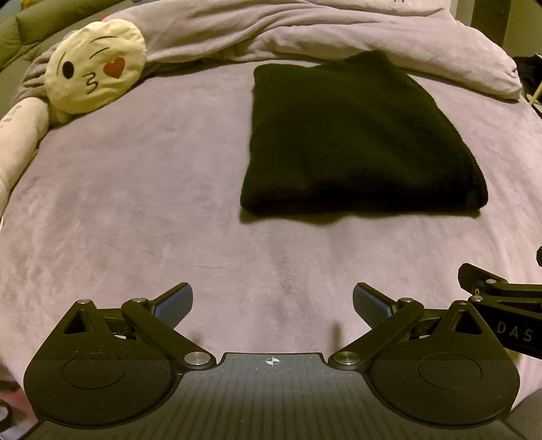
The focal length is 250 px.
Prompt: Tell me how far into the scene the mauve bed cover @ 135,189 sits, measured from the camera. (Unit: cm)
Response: 30.0 centimeters.

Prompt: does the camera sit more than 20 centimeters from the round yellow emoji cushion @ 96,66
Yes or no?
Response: Yes.

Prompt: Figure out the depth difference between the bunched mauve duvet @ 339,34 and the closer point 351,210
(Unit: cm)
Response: 21.2 centimeters.

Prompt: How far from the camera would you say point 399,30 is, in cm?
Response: 44.5 centimeters.

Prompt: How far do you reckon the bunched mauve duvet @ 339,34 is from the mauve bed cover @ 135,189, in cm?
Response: 55.0 centimeters.

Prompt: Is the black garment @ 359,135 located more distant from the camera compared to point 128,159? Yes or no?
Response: No.

